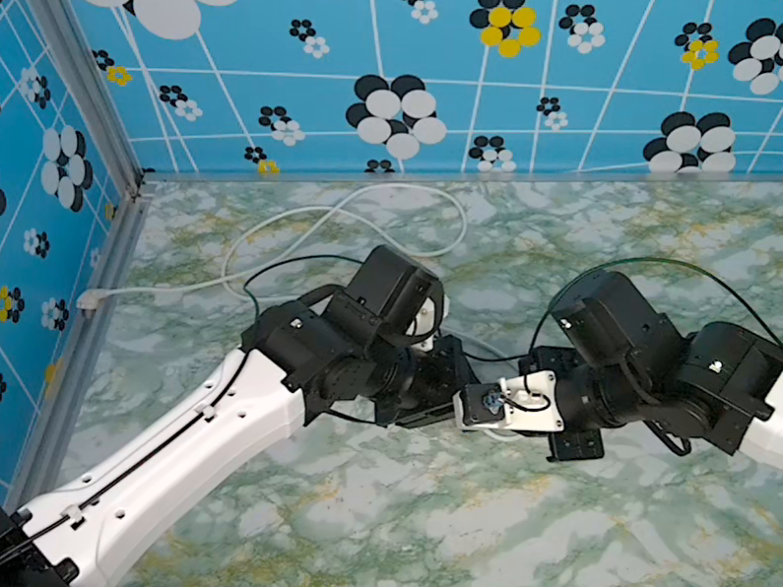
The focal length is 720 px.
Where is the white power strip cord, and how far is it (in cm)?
(88, 300), 107.9 cm
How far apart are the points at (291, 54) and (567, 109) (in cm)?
44.6
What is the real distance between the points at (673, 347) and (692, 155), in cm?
76.0
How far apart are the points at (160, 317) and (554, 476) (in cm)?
59.8
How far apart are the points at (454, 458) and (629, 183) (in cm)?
57.0
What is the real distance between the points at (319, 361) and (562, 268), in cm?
65.2
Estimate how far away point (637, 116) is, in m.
1.186
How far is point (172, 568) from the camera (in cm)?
83.6
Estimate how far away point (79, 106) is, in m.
1.109
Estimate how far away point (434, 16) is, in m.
1.047
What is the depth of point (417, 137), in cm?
122.0
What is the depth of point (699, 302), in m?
1.074
